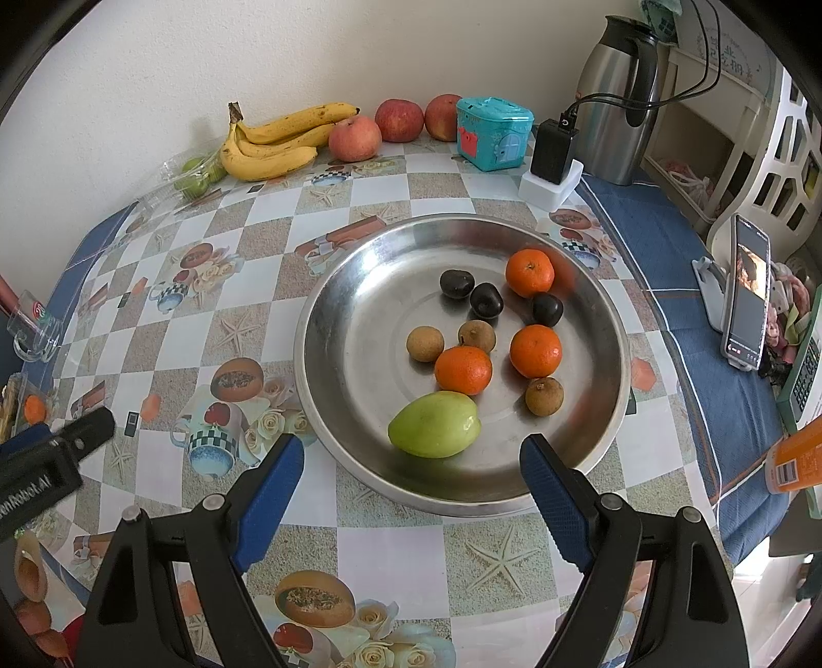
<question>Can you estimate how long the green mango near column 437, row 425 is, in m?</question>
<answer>Approx. 0.053 m.</answer>
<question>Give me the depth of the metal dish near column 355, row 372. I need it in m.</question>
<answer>Approx. 0.224 m.</answer>
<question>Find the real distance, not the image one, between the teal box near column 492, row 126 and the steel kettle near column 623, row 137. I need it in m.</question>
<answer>Approx. 0.214 m.</answer>
